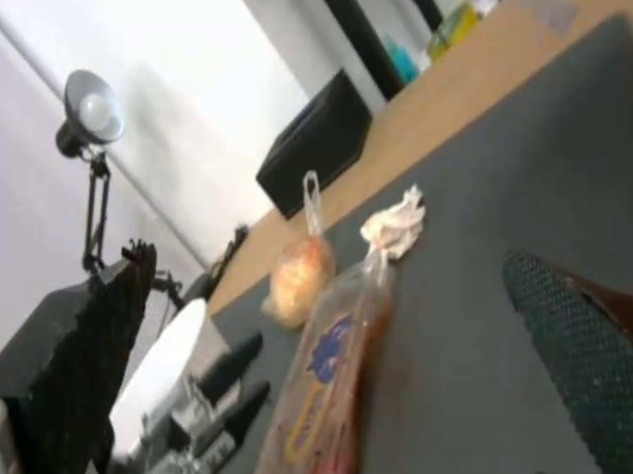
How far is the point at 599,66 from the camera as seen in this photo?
402mm

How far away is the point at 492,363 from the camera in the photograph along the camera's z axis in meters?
0.30

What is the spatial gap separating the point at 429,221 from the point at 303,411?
208 millimetres

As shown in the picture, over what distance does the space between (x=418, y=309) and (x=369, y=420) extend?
90 mm

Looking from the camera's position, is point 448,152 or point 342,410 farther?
point 448,152

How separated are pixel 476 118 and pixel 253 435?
38.3 centimetres

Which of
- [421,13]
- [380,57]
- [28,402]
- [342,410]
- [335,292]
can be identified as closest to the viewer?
[28,402]

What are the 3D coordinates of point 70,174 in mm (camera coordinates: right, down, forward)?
(-690, -132, 1138)

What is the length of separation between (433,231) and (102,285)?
385 millimetres

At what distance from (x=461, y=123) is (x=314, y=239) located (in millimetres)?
215

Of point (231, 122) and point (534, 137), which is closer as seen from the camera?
point (534, 137)

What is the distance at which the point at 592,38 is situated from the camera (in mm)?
437

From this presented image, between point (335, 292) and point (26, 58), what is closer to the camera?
point (335, 292)

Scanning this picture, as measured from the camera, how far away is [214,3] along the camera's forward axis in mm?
821

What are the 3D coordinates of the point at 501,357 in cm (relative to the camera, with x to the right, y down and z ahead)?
(12.9, 6.4, 29.6)

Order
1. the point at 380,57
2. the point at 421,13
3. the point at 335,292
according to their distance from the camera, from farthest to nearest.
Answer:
the point at 421,13, the point at 380,57, the point at 335,292

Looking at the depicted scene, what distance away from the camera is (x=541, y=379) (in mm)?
266

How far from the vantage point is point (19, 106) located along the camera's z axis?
1.07 metres

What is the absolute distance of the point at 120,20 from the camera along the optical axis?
891mm

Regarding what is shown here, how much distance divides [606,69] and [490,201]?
0.13 metres

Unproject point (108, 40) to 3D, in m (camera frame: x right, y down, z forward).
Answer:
(-0.468, -0.331, 0.926)

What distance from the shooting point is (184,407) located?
12.72 inches

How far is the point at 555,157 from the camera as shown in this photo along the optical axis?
1.227 ft
